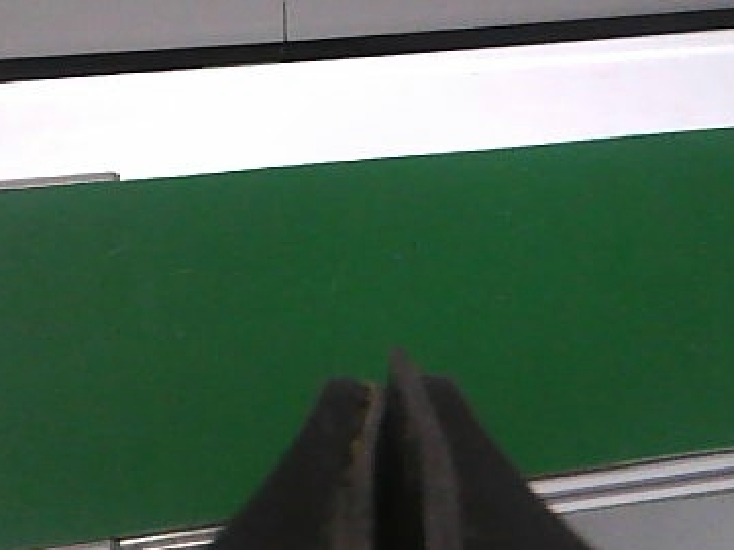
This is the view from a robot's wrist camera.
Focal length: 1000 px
1. Is the separation between pixel (74, 412) and the camera under 600 mm? Answer yes or no.
Yes.
2. Is the separation between pixel (231, 98) and the camera under 1000 mm? Answer yes or no.
Yes.
3. Is the separation between pixel (486, 441) and the camera under 40 mm? Answer yes or no.
No.
4. Is the separation between pixel (149, 96) and the camera under 400 mm? Answer yes or no.
No.
